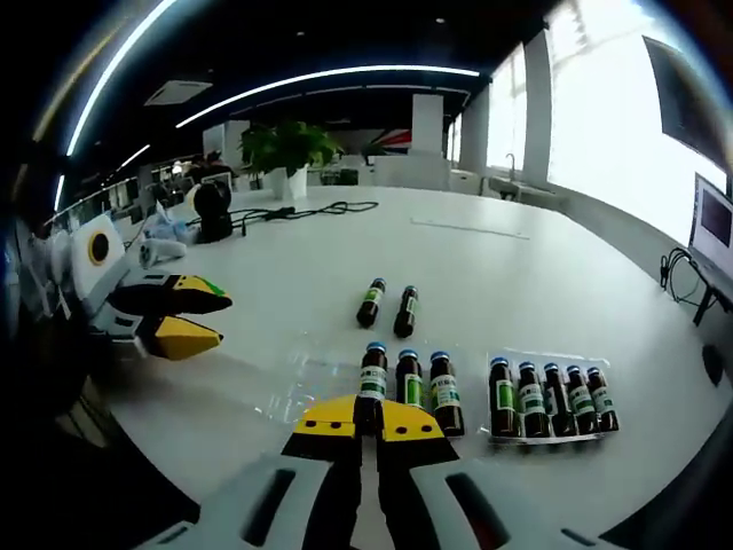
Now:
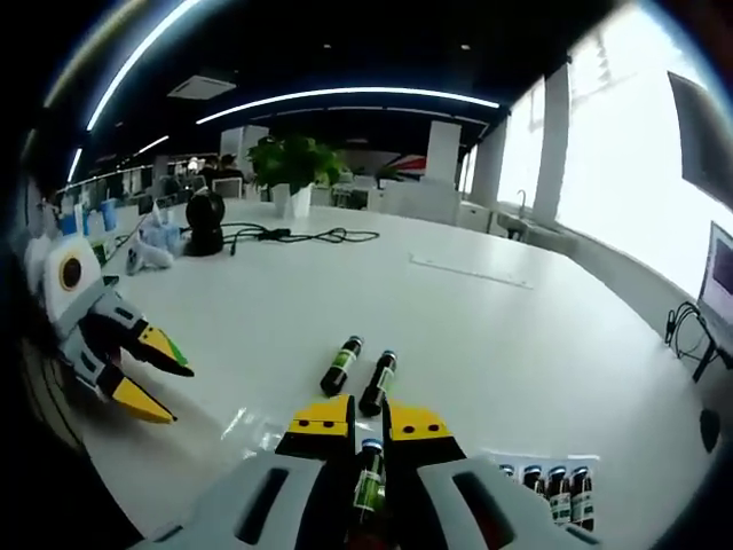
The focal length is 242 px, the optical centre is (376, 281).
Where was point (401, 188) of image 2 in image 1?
[390, 162]
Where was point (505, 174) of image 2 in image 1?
[492, 140]
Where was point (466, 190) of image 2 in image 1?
[455, 158]
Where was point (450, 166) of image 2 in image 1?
[436, 137]
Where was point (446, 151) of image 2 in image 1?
[430, 123]
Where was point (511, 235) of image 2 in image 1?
[504, 197]
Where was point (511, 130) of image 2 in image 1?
[493, 96]
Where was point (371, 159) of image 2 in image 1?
[356, 138]
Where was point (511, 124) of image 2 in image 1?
[493, 91]
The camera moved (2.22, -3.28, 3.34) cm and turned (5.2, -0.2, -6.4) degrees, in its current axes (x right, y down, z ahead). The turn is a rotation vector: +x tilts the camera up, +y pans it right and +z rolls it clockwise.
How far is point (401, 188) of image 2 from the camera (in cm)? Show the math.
Match in image 1: (390, 162)
Lens distortion: too large to triangulate
Depth ≈ 145.4 cm
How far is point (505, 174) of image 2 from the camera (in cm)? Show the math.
Match in image 1: (492, 140)
Lens distortion: too large to triangulate
Depth ≈ 331.9 cm
